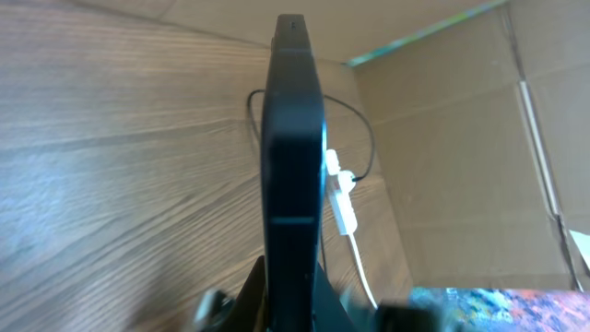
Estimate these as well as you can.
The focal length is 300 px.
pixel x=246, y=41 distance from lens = 593 mm
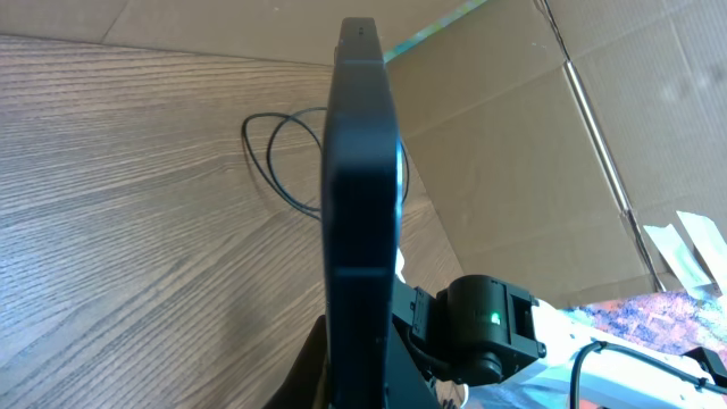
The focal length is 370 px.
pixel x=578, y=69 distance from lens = 831 mm
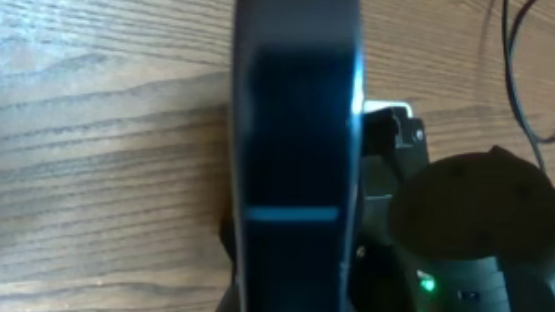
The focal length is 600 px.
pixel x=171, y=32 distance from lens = 332 mm
